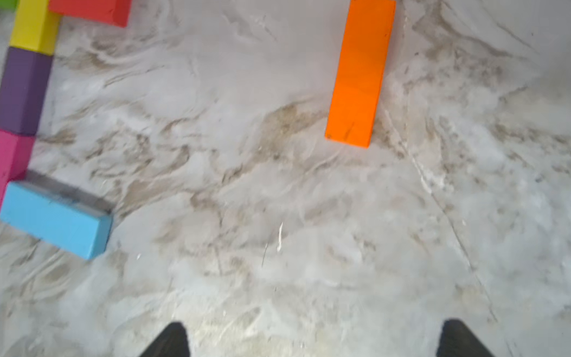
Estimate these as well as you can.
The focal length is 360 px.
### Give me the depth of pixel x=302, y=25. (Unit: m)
about 0.243 meters

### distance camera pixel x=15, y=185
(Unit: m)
about 0.298 meters

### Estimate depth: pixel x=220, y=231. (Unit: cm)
about 26.9 centimeters

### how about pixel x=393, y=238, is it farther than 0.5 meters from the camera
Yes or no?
no

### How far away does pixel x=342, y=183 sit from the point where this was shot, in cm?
about 24.2 centimeters

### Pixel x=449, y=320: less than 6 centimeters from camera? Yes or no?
no

